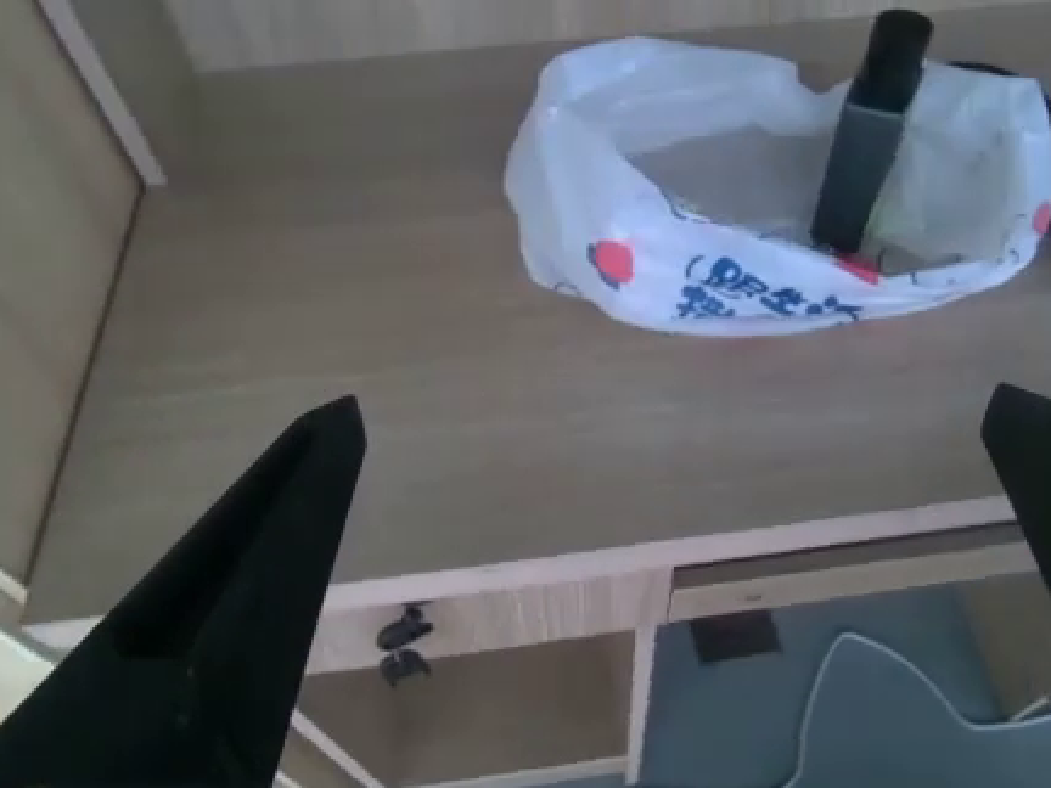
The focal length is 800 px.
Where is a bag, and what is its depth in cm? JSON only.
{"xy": [670, 154], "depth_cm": 53.2}
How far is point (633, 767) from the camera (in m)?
0.93
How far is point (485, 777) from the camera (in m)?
0.87
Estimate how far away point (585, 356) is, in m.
0.46
